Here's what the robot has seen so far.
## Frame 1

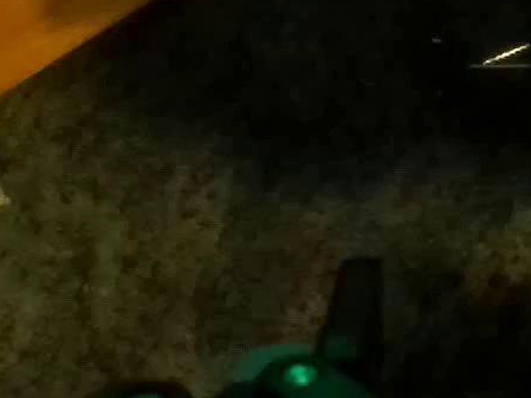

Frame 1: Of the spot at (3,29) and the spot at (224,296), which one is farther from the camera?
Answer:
the spot at (3,29)
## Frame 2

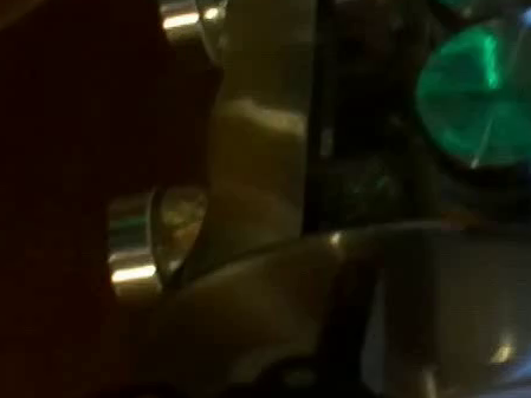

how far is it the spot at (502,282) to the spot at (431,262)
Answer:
approximately 1.3 cm
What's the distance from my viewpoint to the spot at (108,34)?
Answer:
approximately 50.9 cm
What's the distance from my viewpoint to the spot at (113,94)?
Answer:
approximately 49.5 cm
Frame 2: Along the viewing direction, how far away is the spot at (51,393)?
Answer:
approximately 40.9 cm
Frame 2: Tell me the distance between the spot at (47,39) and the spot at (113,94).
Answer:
approximately 4.1 cm
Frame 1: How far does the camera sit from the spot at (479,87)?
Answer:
approximately 32.4 cm
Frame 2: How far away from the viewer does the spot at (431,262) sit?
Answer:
approximately 14.8 cm
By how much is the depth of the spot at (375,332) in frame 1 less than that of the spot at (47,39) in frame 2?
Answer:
34.5 cm
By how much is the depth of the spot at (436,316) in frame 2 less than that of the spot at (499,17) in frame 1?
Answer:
16.4 cm
